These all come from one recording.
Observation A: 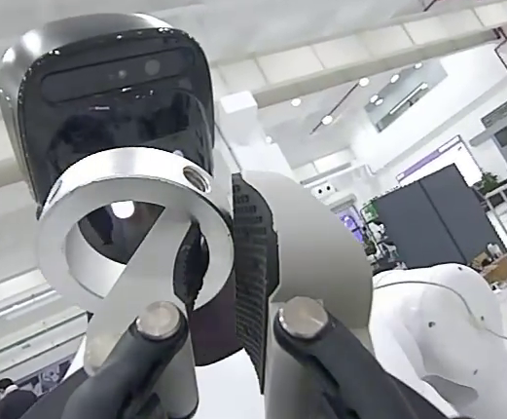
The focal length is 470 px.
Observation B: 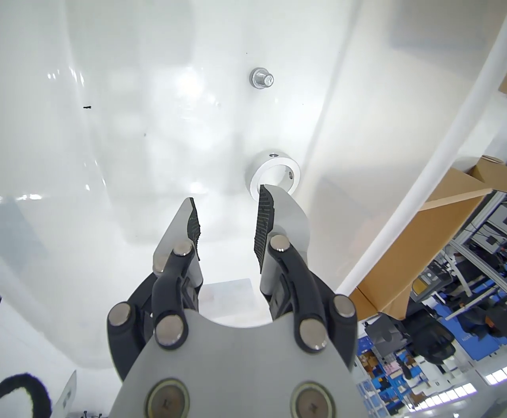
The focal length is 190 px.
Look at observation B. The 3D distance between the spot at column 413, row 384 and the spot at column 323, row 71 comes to 5.49m.
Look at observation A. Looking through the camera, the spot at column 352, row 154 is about 6.36m away.
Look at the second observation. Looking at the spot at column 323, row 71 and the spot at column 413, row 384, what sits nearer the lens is the spot at column 323, row 71.
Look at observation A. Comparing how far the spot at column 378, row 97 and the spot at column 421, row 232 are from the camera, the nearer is the spot at column 421, row 232.
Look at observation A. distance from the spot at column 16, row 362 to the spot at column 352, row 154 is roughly 4.84m
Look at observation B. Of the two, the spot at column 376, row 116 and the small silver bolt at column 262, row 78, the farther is the spot at column 376, row 116.
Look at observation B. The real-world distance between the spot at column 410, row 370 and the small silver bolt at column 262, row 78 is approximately 5.37m.
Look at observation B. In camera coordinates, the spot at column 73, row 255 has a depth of 0.18m.
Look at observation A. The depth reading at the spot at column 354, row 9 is 5.63m.
